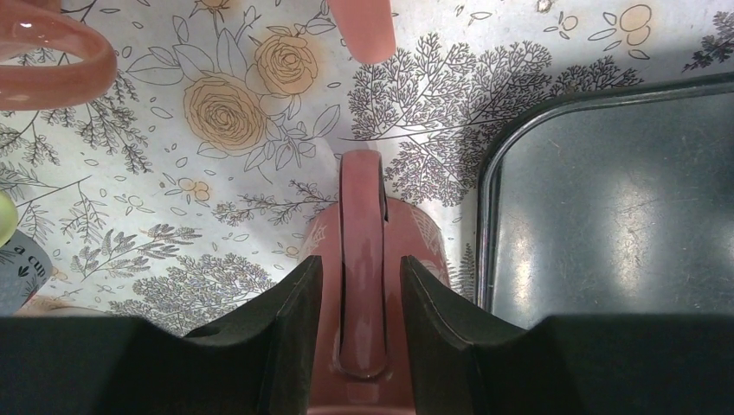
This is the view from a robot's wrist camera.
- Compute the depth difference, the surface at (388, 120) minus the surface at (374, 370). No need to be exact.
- 2 inches.
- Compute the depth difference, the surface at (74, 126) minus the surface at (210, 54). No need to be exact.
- 1 inch.
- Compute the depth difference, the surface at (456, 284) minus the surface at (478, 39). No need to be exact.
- 4 inches.
